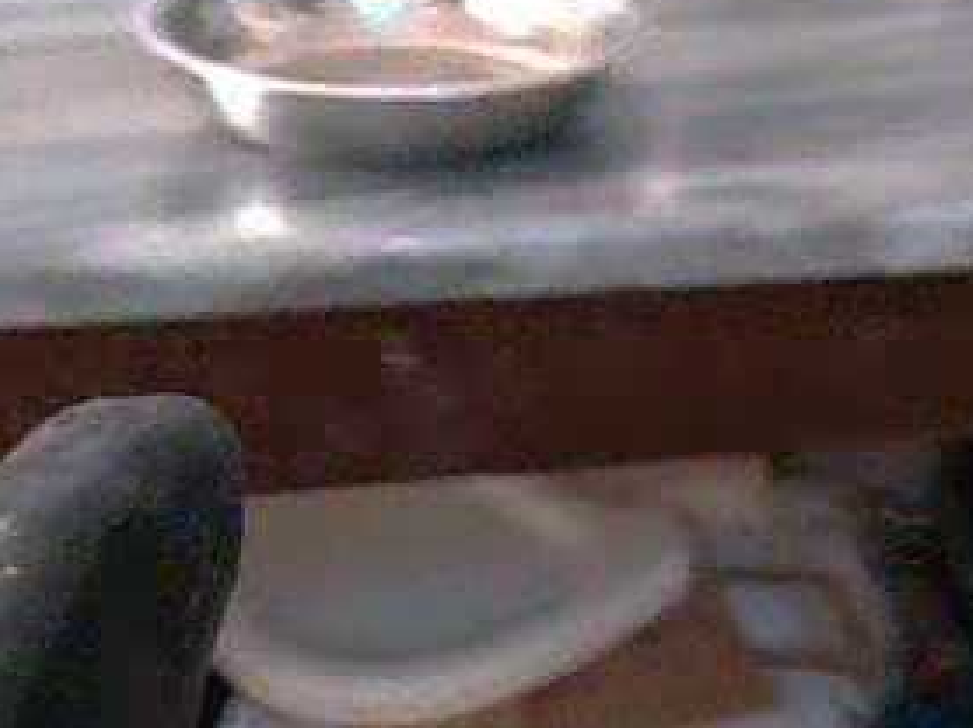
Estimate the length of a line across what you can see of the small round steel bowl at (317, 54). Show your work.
Physical size: about 12.3 cm
Opposite edges: (155, 54), (610, 54)
Apparent size = 610 - 155 = 455 px
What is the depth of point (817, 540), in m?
0.955
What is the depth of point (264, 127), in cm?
36.9
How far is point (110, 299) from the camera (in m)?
0.316
